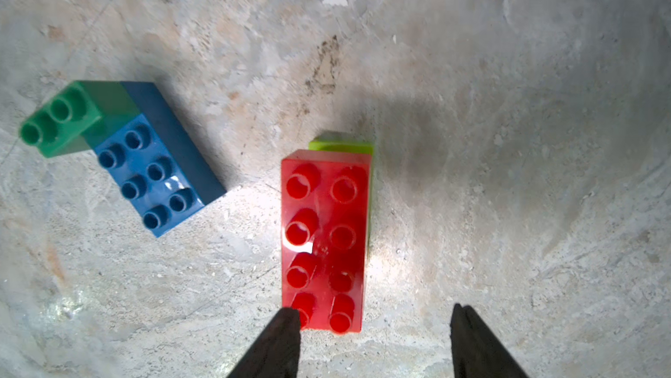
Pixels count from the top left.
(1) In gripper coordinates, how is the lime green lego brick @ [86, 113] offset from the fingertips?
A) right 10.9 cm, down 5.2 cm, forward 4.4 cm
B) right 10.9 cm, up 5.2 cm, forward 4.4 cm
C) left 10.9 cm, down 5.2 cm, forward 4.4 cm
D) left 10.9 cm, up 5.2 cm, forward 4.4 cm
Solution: D
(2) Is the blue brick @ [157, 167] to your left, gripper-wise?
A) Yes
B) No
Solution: A
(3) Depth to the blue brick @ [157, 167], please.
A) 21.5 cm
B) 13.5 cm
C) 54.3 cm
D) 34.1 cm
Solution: B
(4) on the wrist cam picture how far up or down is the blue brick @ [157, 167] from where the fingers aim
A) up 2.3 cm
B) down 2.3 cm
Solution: A
